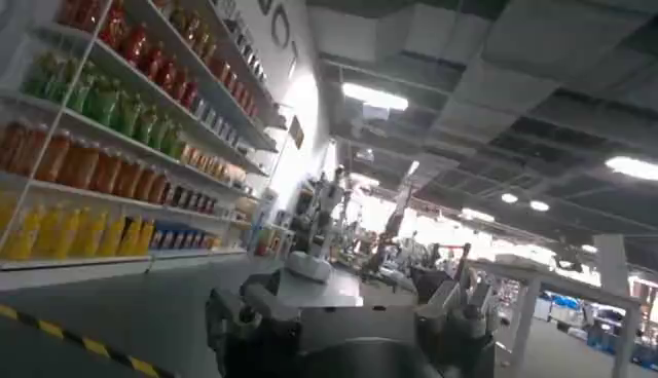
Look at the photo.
In three-dimensional space, how far apart are the surface at x=194, y=105 and the surface at x=220, y=262, in metres?
~1.99 metres.

From the viewpoint of this shot, is the surface at x=220, y=262 under 8 metres away?
Yep.

Looking at this photo, what's the depth of the surface at x=525, y=268, in metres?
~1.84 metres.

Where along the depth axis is the surface at x=608, y=149, counting from the camera, in metres?
~5.27 metres.

How far from the camera would you say the surface at x=183, y=253 is, in metres?
~2.83 metres.

Which one is closer up, the surface at x=80, y=351 or the surface at x=194, y=105?
The surface at x=80, y=351.

Range to the surface at x=213, y=135, in metres?
~2.53 metres.

